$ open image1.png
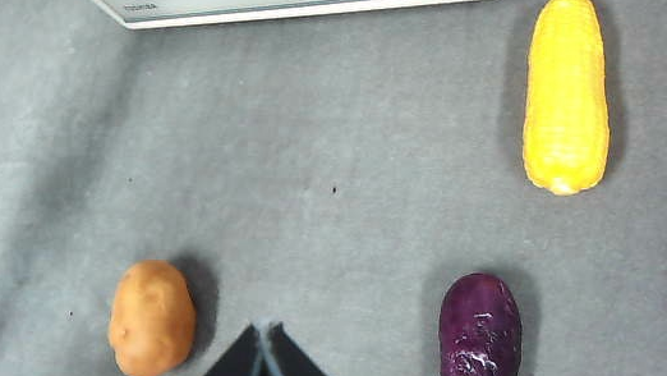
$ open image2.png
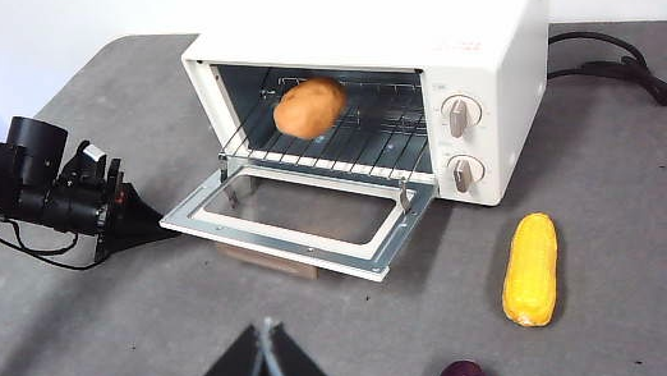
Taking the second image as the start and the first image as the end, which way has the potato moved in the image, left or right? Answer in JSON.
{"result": "left"}
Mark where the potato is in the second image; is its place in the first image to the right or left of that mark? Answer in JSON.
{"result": "left"}
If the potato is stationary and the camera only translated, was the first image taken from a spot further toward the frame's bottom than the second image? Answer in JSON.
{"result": "no"}
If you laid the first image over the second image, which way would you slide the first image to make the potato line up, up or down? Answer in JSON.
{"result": "up"}
